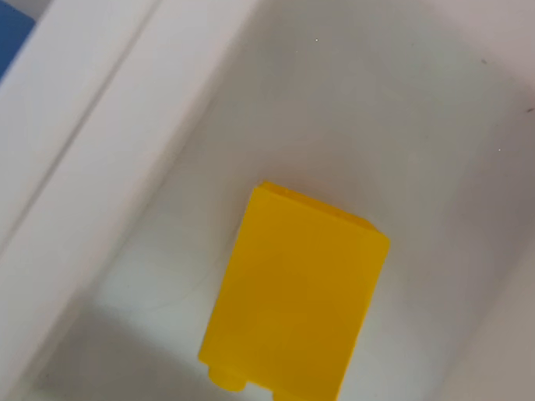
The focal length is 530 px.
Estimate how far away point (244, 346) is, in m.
0.12
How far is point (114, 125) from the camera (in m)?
0.07
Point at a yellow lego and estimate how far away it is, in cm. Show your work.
Location: (306, 255)
Endpoints: (262, 387), (326, 204)
Size in the image = √((326 − 262)² + (387 − 204)²) = 194 px
Actual size ≈ 4.0 cm
Depth = focal length × actual size / size in the image = 530 × 4.0 / 194 = 10.9 cm
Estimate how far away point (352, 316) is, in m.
0.12
